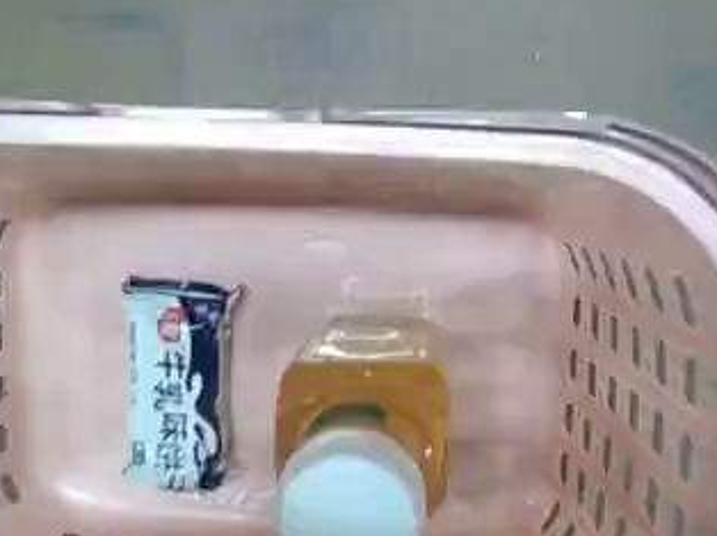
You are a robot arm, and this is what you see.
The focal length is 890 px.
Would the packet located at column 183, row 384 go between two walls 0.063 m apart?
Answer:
Yes
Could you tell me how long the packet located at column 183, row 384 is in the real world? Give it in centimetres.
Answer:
8.9 cm
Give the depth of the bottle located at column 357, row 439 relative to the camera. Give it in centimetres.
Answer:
24.0 cm
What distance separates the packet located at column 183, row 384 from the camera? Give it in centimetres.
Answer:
36.8 cm
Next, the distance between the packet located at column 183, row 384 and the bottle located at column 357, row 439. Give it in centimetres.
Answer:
14.9 cm
